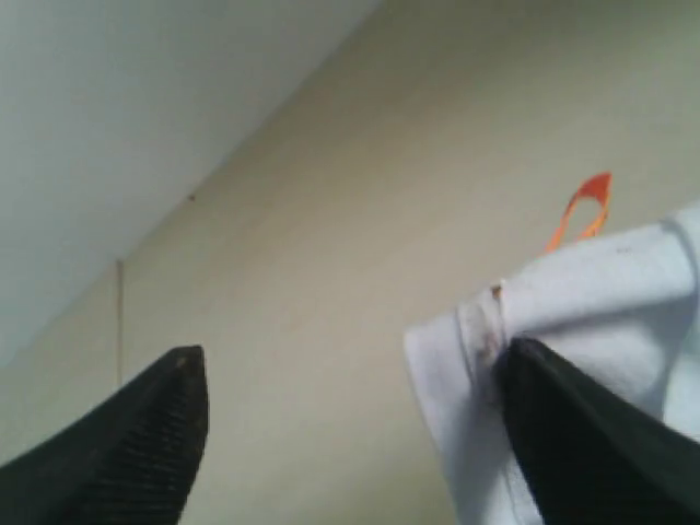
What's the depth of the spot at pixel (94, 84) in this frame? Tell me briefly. Around 44.6 cm.
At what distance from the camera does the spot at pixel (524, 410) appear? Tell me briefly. The depth is 10.7 cm.
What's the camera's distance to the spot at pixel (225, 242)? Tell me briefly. That's 46.9 cm.
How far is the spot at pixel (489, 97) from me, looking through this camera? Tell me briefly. 34.6 cm or so.
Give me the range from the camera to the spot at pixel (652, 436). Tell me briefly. 7.7 cm.
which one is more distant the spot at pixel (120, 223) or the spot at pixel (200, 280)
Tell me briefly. My answer is the spot at pixel (120, 223).
